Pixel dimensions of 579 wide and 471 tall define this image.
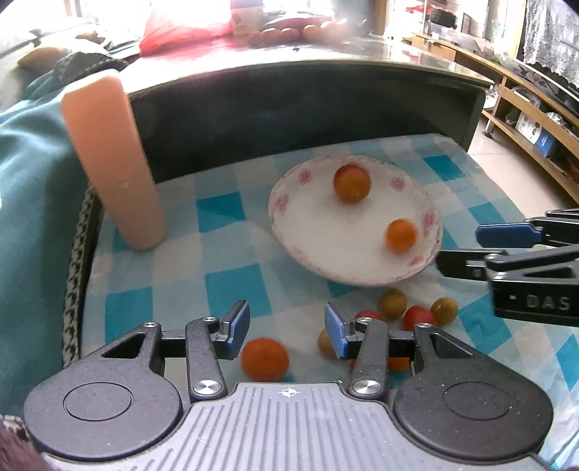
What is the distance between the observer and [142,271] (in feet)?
0.83

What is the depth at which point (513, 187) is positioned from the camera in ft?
2.63

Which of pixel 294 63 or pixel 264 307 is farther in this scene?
pixel 294 63

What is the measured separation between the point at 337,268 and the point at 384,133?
10.11 inches

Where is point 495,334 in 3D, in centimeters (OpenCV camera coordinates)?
(20.6, 8.9, 20.1)

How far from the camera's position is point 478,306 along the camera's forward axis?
0.22 meters

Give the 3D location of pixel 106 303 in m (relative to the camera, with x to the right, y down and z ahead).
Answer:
(-0.186, 0.059, 0.226)

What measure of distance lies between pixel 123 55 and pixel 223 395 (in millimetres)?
839

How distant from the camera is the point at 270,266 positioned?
0.855ft

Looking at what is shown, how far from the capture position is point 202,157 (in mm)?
334

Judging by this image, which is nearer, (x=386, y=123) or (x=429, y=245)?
(x=429, y=245)

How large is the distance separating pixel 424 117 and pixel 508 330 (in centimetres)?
34.1

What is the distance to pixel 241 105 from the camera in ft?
0.95

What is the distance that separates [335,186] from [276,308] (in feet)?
0.50

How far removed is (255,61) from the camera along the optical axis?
0.828ft

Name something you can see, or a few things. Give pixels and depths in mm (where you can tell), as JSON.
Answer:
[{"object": "red tomato", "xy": [419, 318]}, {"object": "checked cloth", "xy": [232, 286], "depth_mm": 247}]

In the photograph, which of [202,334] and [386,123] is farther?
[386,123]

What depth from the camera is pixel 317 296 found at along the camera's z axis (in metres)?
0.24
